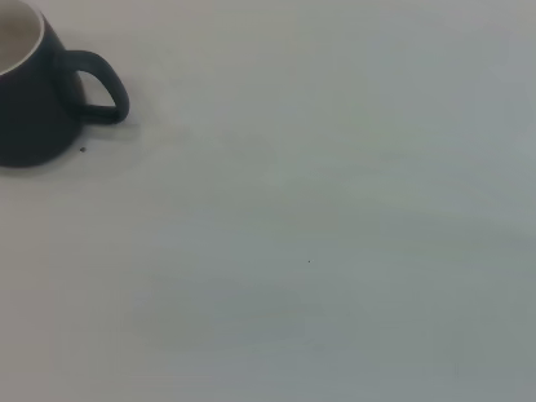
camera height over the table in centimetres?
46.0
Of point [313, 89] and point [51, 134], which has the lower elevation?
point [313, 89]
